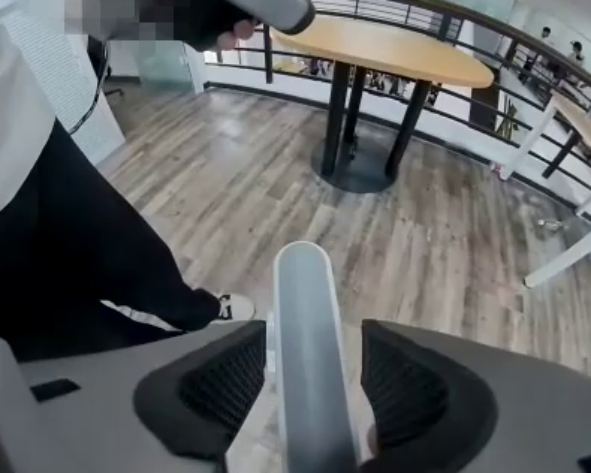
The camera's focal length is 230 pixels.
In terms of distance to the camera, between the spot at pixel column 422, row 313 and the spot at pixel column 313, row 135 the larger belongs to the spot at pixel column 313, row 135.
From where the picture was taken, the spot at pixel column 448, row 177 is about 1.29 m away.
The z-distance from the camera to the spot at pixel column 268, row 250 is 1.04 m.
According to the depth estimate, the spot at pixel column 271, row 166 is 1.34 m from the camera.
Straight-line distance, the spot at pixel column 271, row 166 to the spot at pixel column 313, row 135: 0.44 m.
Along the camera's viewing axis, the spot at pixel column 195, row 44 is 0.13 m out.
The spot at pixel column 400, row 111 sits 1.61 m from the camera.
